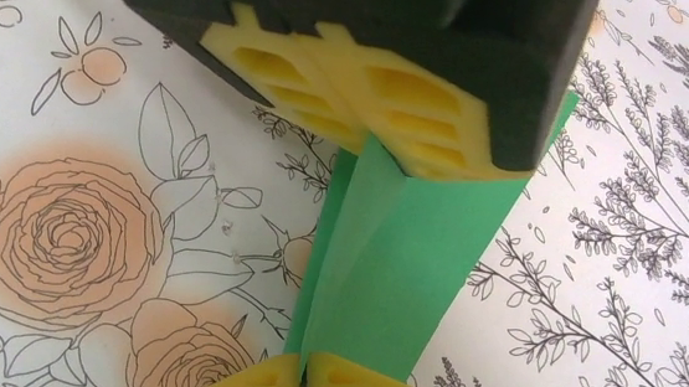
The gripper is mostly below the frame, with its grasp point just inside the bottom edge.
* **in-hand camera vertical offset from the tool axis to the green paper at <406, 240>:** 1 cm up
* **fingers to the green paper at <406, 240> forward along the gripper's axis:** 4 cm
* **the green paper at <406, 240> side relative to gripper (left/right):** right
